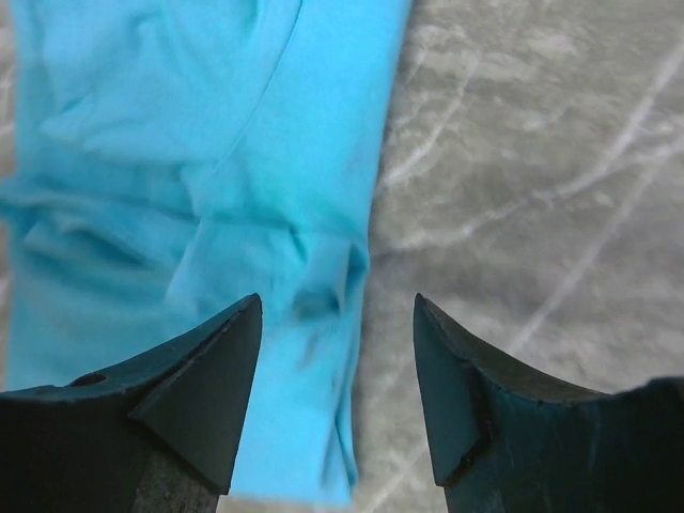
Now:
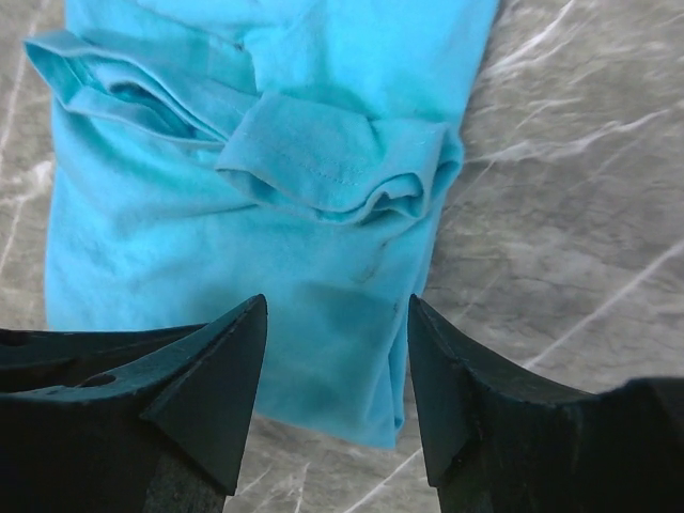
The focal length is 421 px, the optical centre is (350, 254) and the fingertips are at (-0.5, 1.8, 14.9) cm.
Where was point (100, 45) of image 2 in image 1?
[53, 190]
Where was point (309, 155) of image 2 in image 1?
[244, 271]
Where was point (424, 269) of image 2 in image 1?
[355, 346]
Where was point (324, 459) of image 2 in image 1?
out of view
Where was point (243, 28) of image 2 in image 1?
[178, 166]
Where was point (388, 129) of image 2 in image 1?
[308, 241]
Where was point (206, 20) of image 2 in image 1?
[145, 163]
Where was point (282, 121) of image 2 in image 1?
[220, 245]
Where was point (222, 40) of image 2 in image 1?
[160, 175]
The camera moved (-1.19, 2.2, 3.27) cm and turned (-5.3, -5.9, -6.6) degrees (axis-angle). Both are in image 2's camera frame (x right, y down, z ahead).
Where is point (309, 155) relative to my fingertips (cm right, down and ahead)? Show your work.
Match in image 1: (244, 271)
Lens distortion: small
Without the rotation = (244, 271) rotated by (5.3, 5.9, 6.6) degrees = (290, 223)
Shift in y = 223 - 155 = 68 px
Pixels from centre = 223 - 254 = -31 px
Depth = (focal length × move down - pixels from centre × move ahead) / shift = (421 × 2.2 - (-31) × 3.27) / 68 = (926.2 - (-101.37)) / 68 = 1027.57 / 68 = 15.1 cm
Right of the camera = (x - centre x) × depth / focal length = (309 - 350) × 15.1 / 421 = -1.5 cm
Down from the camera = (y - centre y) × depth / focal length = (155 - 254) × 15.1 / 421 = -3.6 cm
From the fingertips = (right, down, depth) - fingertips = (-1.5, -3.6, 15.1) - (-0.5, 1.8, 14.9) = (-1.0, -5.4, 0.2) cm
If I closed now, would that point be between the fingertips? no
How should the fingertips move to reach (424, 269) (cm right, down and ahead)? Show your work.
Match in image 1: (355, 346)
Lens distortion: small
Without the rotation = (355, 346) rotated by (5.3, 5.9, 6.6) degrees = (390, 309)
Shift in y = 309 - 269 = 40 px
Pixels from centre = 309 - 254 = 55 px
Depth = (focal length × move down - pixels from centre × move ahead) / shift = (421 × 2.2 - 55 × 3.27) / 40 = (926.2 - 179.85) / 40 = 746.35 / 40 = 18.7 cm
Right of the camera = (x - centre x) × depth / focal length = (424 - 350) × 18.7 / 421 = 3.3 cm
Down from the camera = (y - centre y) × depth / focal length = (269 - 254) × 18.7 / 421 = 0.7 cm
From the fingertips = (right, down, depth) - fingertips = (3.3, 0.7, 18.7) - (-0.5, 1.8, 14.9) = (3.8, -1.1, 3.8) cm
If I closed now, would that point be between the fingertips? no
